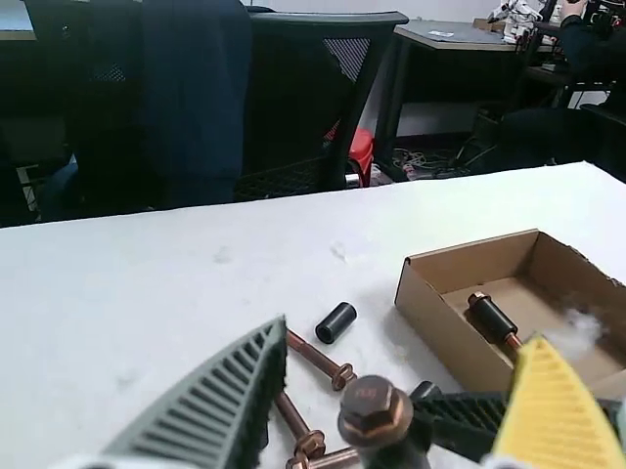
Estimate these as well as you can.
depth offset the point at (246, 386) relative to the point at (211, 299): -30 centimetres
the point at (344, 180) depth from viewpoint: 95 centimetres
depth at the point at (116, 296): 39 centimetres
